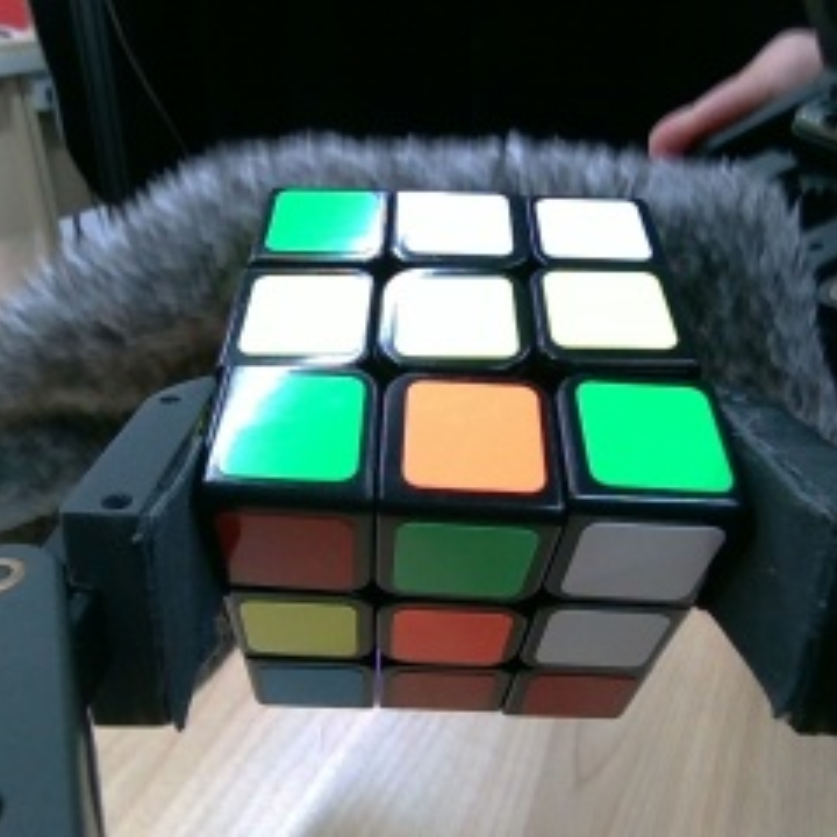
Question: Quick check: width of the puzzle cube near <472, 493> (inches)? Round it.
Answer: 2 in

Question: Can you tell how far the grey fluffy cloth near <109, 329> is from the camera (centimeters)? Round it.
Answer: 15 cm

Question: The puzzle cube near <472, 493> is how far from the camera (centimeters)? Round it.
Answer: 8 cm

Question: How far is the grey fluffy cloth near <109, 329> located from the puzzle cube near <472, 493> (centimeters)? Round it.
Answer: 10 cm

